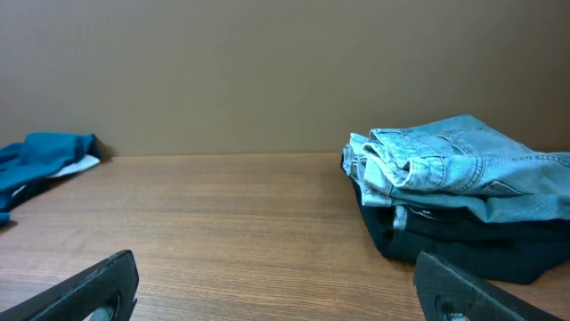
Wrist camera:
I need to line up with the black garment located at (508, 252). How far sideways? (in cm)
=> 24.4 to the right
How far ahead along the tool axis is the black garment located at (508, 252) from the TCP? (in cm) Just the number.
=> 17.1
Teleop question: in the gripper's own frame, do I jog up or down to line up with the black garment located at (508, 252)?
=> down
